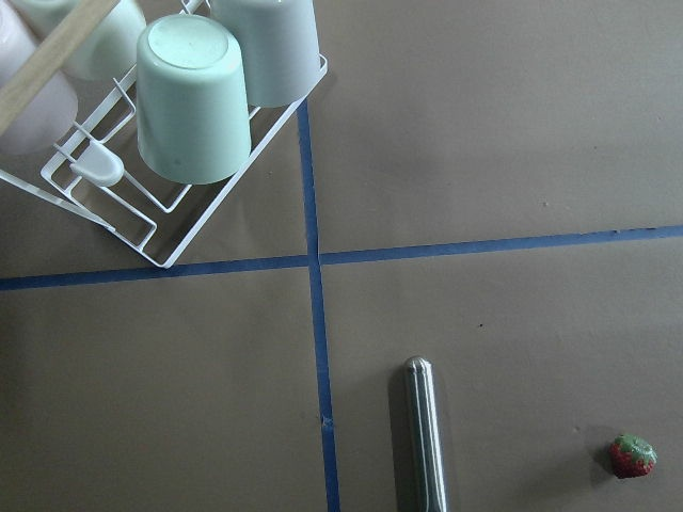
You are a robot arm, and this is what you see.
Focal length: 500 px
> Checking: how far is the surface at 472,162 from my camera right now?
Roughly 43.8 cm.
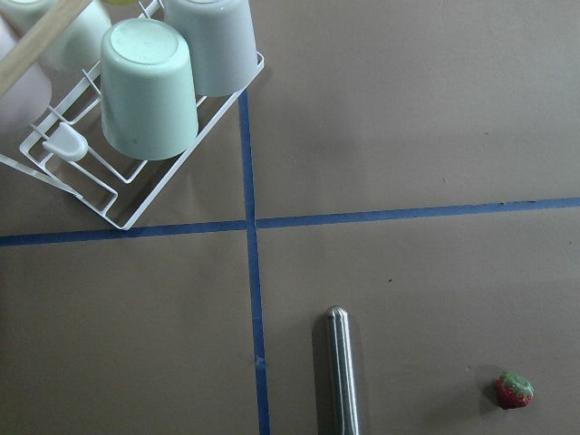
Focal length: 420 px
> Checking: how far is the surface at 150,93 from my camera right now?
Roughly 28.9 cm.
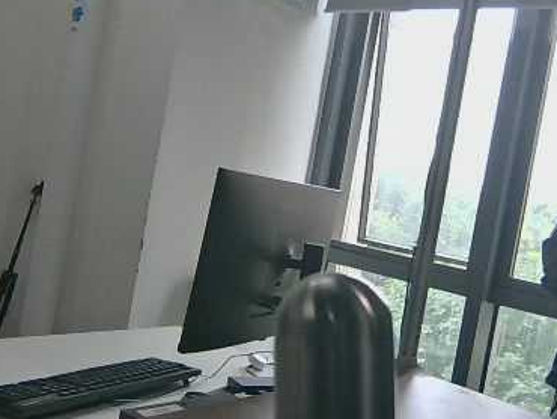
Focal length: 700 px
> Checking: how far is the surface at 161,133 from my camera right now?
Roughly 253.3 cm.
